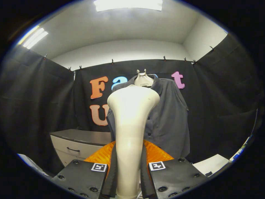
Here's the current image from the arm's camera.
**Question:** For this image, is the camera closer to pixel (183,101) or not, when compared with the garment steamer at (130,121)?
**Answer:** Nope.

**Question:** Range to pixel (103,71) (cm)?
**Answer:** 132.1 cm.

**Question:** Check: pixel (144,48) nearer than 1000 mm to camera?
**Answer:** Nope.

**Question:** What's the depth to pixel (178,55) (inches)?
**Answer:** 62.2 in.

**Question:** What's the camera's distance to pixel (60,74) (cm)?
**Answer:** 100.2 cm.

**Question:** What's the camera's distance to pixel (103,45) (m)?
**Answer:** 1.699 m.

